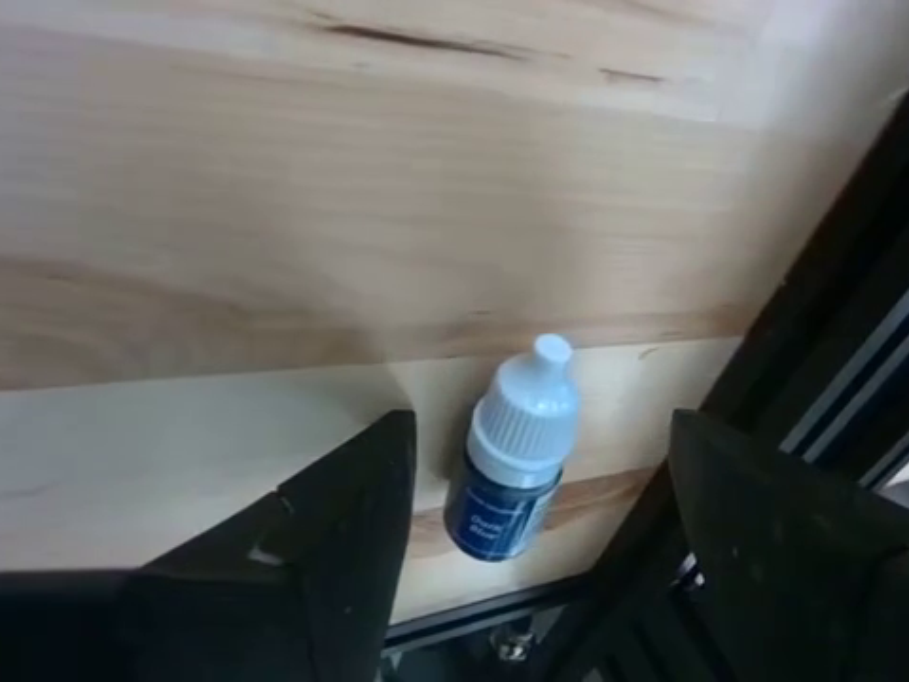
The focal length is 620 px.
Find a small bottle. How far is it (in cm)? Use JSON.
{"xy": [525, 415], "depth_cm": 10.3}
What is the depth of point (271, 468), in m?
0.107
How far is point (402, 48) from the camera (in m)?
0.068
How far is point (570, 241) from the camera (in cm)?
9.7
